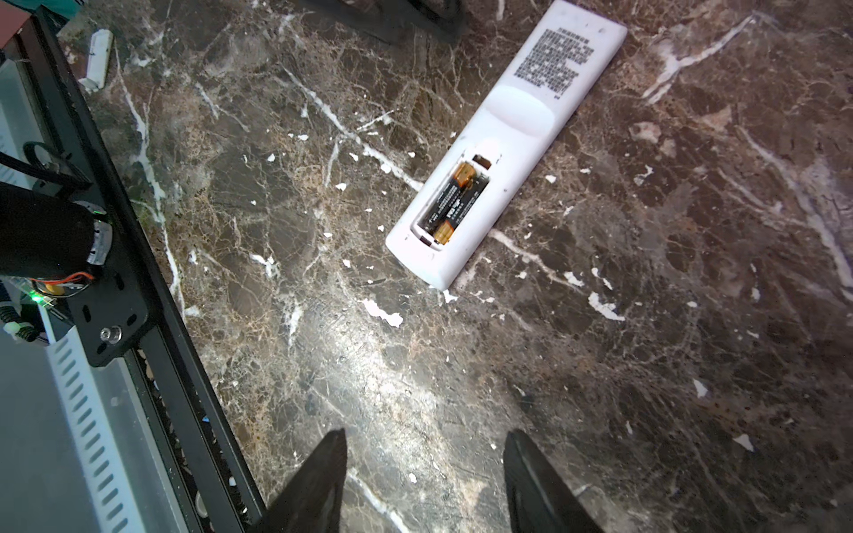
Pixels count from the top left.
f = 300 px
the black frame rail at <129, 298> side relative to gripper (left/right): Left
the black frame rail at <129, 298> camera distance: 244 millimeters
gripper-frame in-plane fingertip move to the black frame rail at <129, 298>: Left 238 millimeters, down 37 millimeters
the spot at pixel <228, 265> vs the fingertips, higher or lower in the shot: Higher
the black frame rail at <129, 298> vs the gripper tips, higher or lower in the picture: Higher
